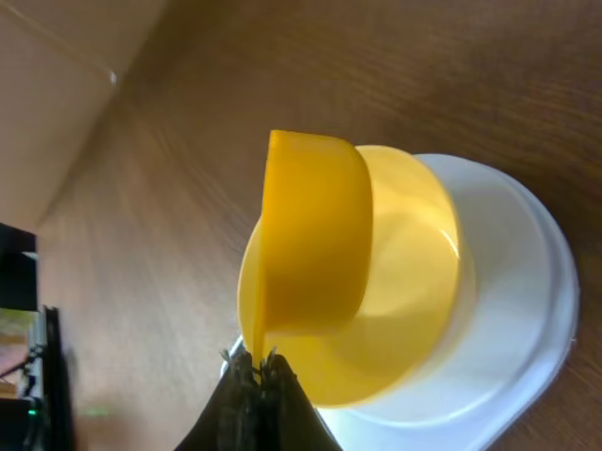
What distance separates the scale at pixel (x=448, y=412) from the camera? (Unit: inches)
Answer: About 6.8 inches
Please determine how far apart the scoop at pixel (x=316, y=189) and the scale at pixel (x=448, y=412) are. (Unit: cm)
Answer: About 12.9 centimeters
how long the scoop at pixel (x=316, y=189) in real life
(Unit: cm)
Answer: About 5.6 centimeters
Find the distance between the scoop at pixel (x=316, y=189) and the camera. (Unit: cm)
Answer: About 10.8 centimeters
